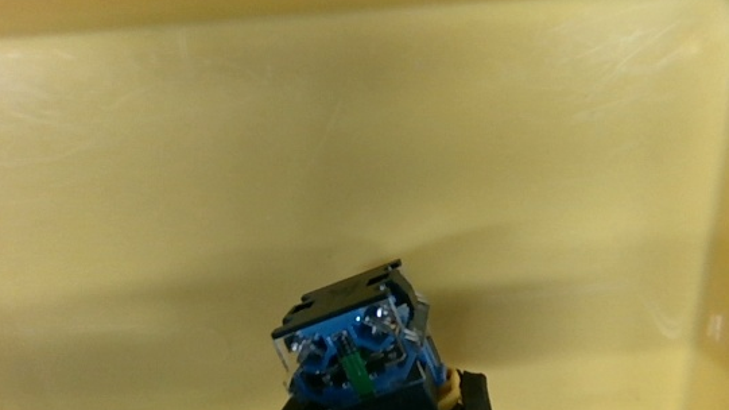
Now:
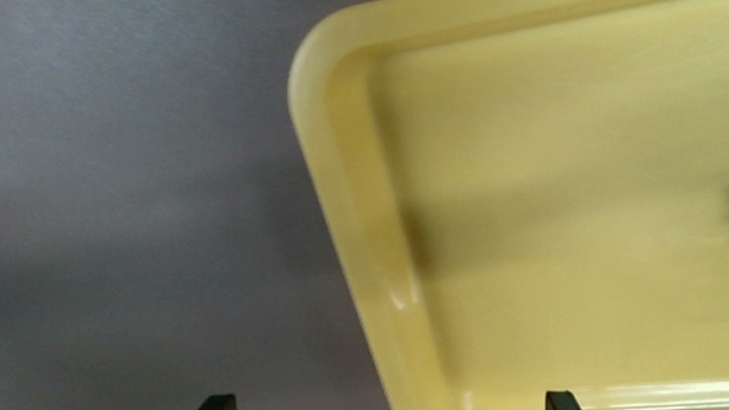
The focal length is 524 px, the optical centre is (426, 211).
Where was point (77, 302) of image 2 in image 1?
out of view
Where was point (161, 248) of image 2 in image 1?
out of view
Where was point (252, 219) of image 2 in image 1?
out of view
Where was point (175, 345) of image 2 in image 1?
out of view
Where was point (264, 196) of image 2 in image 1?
out of view
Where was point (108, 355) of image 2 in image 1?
out of view
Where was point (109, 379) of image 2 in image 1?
out of view
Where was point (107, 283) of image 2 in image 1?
out of view
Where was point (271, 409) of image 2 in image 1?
out of view
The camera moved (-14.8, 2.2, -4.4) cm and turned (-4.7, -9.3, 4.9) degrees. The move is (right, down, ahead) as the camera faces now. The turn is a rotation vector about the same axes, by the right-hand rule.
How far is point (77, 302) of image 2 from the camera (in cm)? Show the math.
Match in image 1: out of view, so can't triangulate
Estimated depth ~ 31.3 cm
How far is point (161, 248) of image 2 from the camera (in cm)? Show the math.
Match in image 1: out of view, so can't triangulate
Estimated depth ~ 28.4 cm
